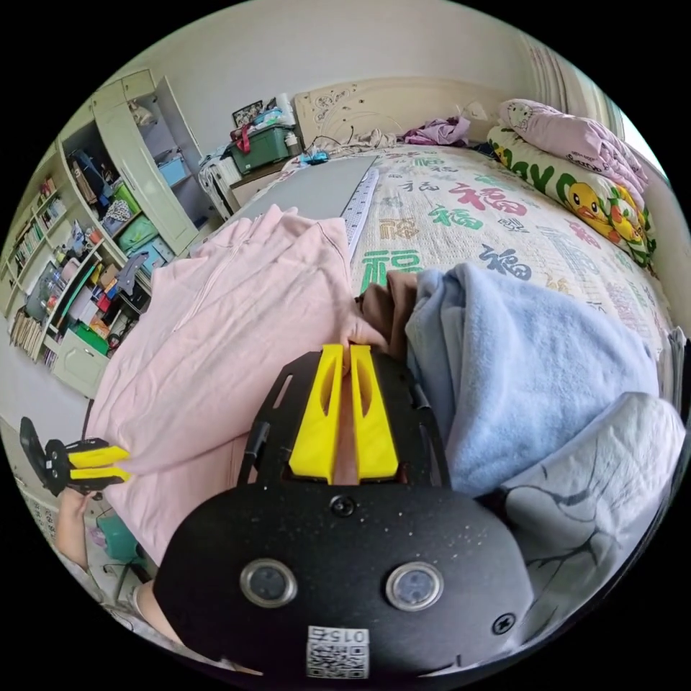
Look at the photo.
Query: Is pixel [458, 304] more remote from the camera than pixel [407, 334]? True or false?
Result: false
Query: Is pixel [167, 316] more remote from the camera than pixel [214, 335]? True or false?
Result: true
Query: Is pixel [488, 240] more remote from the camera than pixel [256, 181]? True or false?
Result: false
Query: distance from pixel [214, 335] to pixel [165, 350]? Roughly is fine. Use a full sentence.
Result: As the crow flies, pixel [214, 335] to pixel [165, 350] is 124 mm.
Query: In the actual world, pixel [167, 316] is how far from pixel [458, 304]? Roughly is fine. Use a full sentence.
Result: Taking depth into account, pixel [167, 316] and pixel [458, 304] are 592 mm apart.
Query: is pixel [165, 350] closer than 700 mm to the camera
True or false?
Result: true
